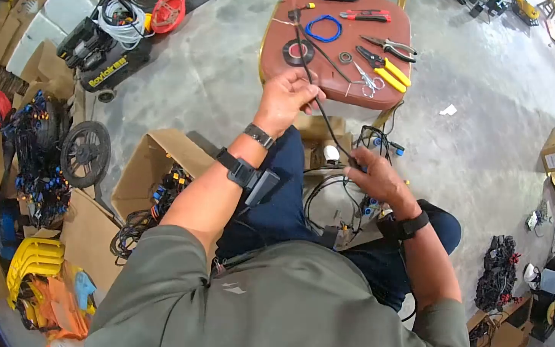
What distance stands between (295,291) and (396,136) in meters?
0.861

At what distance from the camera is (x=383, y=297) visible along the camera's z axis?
46.0 cm

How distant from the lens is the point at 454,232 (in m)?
0.435

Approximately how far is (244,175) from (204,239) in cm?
12.2

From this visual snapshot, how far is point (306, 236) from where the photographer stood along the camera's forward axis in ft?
1.706

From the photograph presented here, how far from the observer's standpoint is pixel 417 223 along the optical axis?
35.6 centimetres

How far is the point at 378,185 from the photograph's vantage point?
395 mm

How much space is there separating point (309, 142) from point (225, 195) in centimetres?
65.2

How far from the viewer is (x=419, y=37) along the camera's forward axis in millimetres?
890

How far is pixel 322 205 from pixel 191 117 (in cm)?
71.0

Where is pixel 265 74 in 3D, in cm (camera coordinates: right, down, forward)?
(-3.4, -23.8, 53.2)

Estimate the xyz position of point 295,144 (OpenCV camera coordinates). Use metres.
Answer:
(0.037, -0.060, 0.479)

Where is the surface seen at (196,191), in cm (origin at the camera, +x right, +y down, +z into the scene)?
(-12.7, 2.9, 34.8)

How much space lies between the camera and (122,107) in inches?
43.20

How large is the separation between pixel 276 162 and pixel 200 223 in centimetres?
18.4

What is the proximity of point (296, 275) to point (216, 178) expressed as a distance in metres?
0.188

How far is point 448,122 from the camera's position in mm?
873

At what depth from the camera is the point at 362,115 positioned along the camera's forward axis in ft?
3.175
